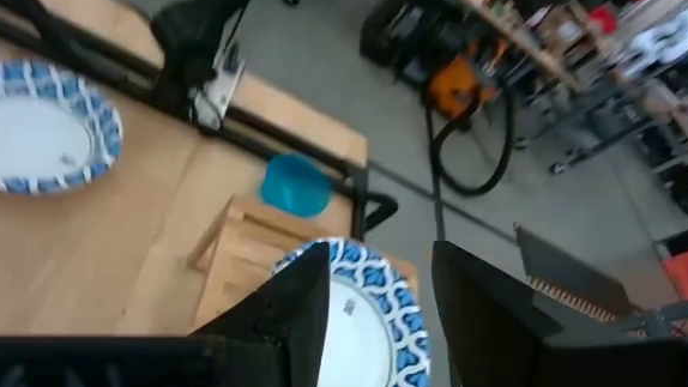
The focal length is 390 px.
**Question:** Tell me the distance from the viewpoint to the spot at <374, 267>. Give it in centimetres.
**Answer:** approximately 40.5 centimetres

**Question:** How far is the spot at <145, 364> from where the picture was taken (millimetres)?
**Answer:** approximately 35 millimetres

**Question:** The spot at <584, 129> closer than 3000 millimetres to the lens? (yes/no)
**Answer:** no

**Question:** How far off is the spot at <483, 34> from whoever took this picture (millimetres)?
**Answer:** approximately 2887 millimetres

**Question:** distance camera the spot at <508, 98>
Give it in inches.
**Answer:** approximately 115.2 inches

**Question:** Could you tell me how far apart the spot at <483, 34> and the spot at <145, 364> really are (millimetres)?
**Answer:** approximately 3273 millimetres

